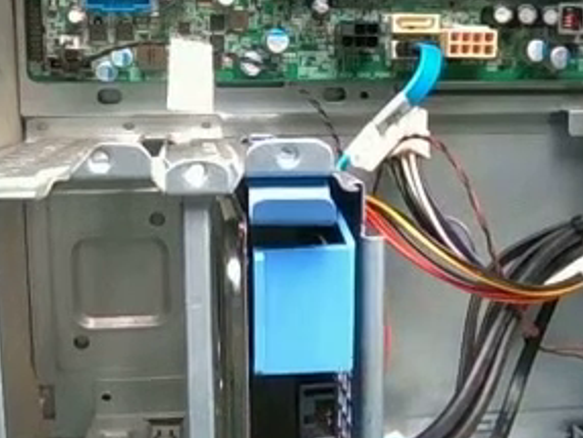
* **direct distance the spot at <223, 300>–the disk located at <300, 298>:** 20 mm
* **direct distance the spot at <384, 19>–the spot at <129, 263>:** 136 mm
* **direct distance the spot at <241, 339>–the spot at <551, 436>:** 226 mm
